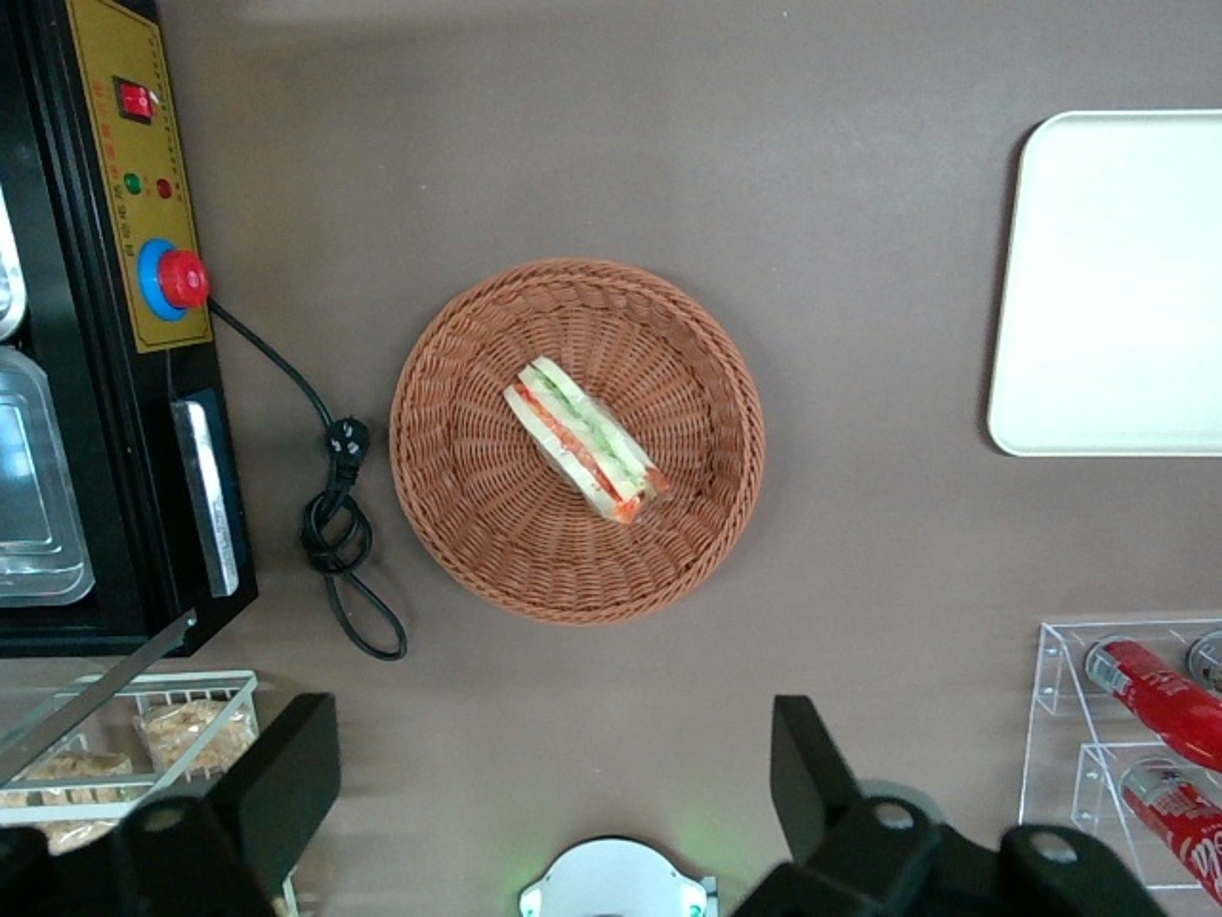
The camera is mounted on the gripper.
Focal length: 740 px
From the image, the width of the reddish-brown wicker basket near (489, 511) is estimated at 11.5 in.
